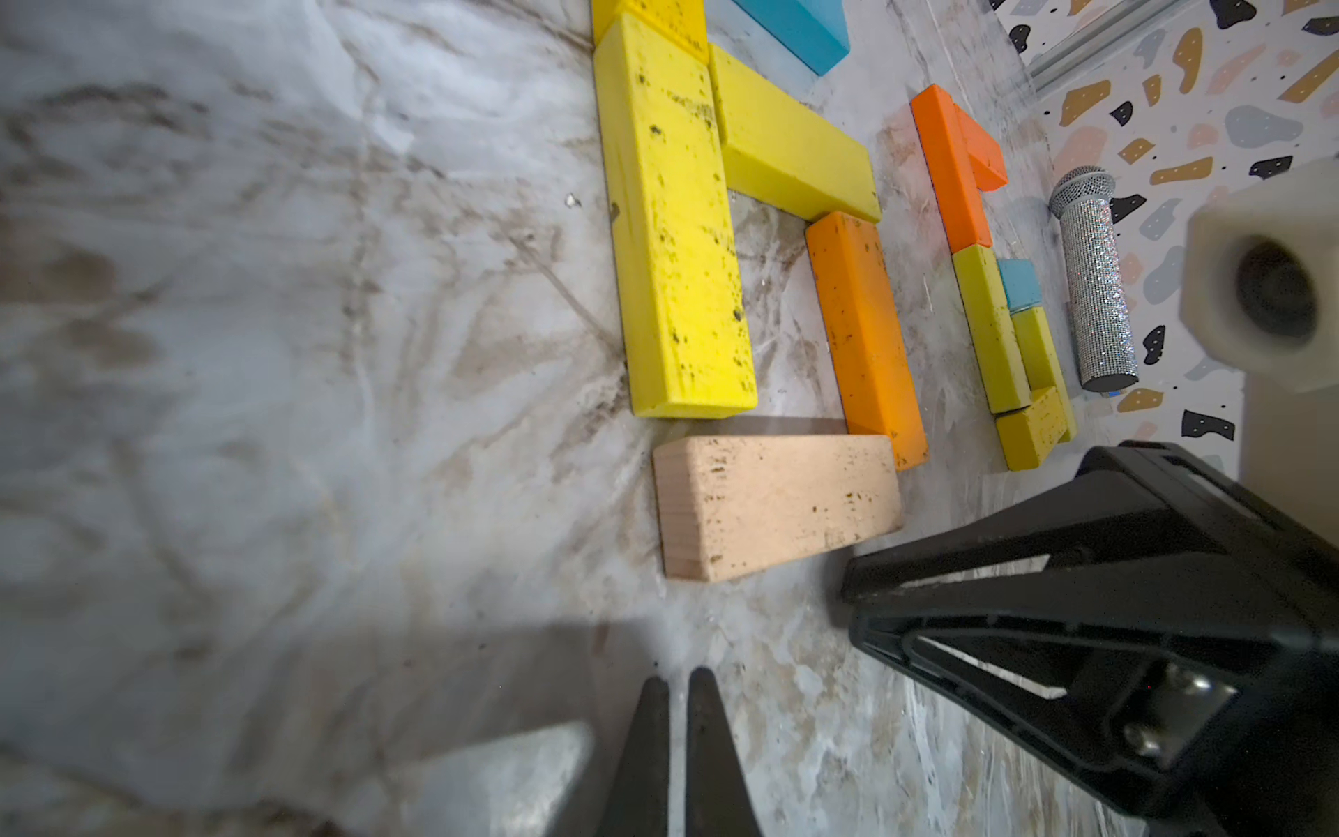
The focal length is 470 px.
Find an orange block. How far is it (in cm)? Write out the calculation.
Pixel: (866, 333)
Edges: (836, 213), (887, 436)
Size in the image = sqrt((887 - 836)^2 + (436 - 213)^2) = 229 px
Actual size: about 7.5 cm
Distance from the camera = focal length * actual size / size in the image = 470 * 7.5 / 229 = 15.4 cm
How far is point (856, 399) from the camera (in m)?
0.165
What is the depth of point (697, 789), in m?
0.067
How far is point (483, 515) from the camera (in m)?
0.084
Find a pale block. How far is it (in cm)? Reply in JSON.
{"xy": [775, 500], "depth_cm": 11.3}
